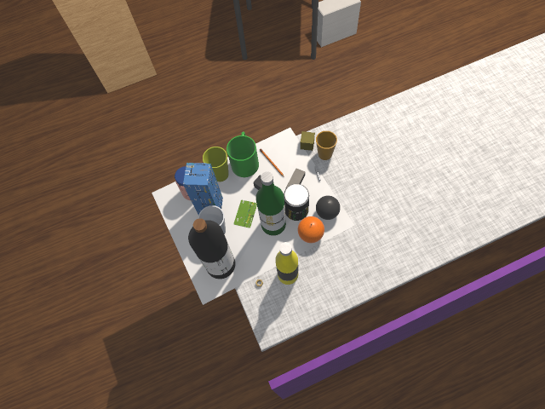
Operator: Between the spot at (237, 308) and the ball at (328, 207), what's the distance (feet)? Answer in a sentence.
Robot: A string stretched from the spot at (237, 308) to the ball at (328, 207) would measure 2.7 ft.
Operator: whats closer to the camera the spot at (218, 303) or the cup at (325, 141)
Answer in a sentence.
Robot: Of the cup at (325, 141) and the spot at (218, 303), the one nearer the lens is the cup at (325, 141).
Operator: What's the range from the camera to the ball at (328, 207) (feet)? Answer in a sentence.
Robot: The photo places the ball at (328, 207) at a depth of 4.3 ft.
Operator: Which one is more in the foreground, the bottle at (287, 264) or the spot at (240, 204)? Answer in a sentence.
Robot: Between the bottle at (287, 264) and the spot at (240, 204), the one that comes first in depth is the bottle at (287, 264).
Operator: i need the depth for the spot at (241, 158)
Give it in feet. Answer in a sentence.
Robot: The spot at (241, 158) has a depth from the camera of 4.8 ft.
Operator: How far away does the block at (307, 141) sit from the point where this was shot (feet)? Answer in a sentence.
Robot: The camera sees the block at (307, 141) at a depth of 4.7 ft.
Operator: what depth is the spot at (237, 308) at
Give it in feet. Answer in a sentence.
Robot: Along the camera's viewing axis, the spot at (237, 308) is 6.3 ft out.
